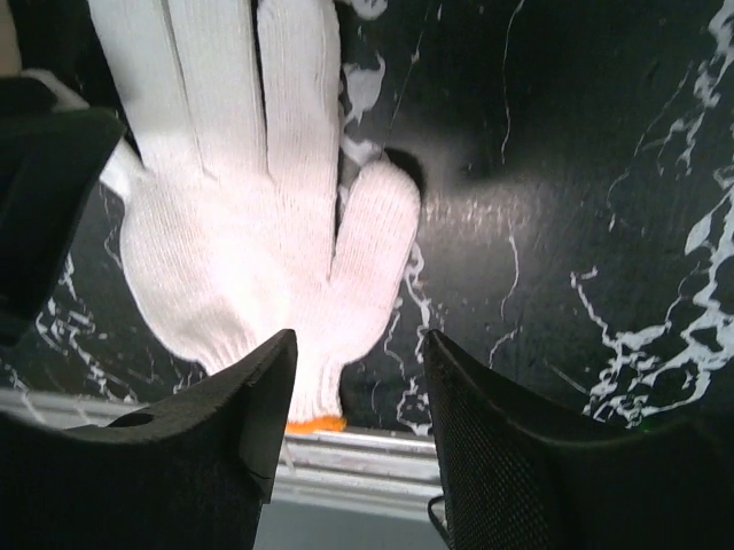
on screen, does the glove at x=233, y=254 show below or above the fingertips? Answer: The glove at x=233, y=254 appears above the fingertips in the picture.
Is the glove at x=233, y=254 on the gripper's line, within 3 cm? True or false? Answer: False
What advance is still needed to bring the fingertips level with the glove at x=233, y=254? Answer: Depth-wise, along the approach, the glove at x=233, y=254 lies in front of the fingers by 6.6 cm.
